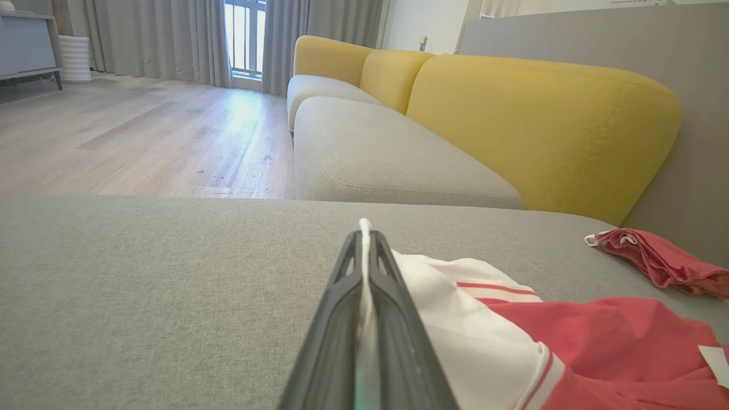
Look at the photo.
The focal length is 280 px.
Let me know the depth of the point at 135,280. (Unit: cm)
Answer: About 21.7 cm.
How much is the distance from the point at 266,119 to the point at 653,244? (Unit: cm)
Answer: About 233.1 cm.
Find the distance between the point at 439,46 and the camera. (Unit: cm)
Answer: About 186.0 cm.
